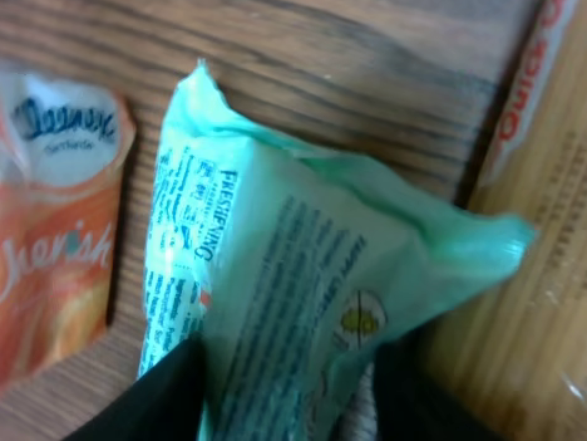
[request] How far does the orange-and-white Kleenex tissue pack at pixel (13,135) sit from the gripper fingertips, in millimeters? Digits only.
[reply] 76
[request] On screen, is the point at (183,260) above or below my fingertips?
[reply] above
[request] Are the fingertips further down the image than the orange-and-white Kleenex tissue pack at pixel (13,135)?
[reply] yes
